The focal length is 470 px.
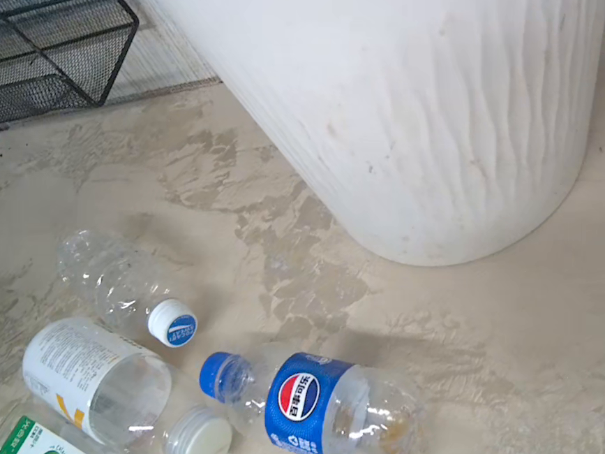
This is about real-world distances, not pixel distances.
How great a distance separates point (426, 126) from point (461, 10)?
56 millimetres

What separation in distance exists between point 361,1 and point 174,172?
1.360ft

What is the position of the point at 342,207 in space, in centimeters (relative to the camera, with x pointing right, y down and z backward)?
(2.9, -1.2, -32.0)

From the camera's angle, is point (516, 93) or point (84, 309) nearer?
point (516, 93)

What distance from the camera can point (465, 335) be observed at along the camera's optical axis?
305 millimetres

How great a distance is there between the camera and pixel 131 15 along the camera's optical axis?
59.2 centimetres

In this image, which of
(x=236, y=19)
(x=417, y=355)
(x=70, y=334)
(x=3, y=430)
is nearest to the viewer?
(x=236, y=19)

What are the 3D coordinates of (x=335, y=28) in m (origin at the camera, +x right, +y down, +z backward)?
(0.014, -0.071, -0.186)

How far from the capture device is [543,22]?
195 millimetres

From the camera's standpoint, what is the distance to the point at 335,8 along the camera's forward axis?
0.179 m

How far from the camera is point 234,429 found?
13.93 inches

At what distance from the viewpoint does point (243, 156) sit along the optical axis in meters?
0.517

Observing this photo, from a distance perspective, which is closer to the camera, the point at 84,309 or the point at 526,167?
the point at 526,167

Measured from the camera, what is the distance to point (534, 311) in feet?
0.956

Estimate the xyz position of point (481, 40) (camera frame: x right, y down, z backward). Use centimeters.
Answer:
(7.6, -7.2, -19.1)

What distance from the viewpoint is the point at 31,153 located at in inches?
28.87

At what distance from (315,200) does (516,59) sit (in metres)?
0.252

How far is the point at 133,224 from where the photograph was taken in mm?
540

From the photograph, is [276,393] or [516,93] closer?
[516,93]

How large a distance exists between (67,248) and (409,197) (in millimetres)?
331

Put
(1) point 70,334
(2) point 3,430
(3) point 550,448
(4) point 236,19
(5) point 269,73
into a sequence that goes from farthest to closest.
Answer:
(2) point 3,430, (1) point 70,334, (3) point 550,448, (5) point 269,73, (4) point 236,19

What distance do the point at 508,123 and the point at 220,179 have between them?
0.339m

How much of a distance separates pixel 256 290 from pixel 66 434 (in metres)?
0.170
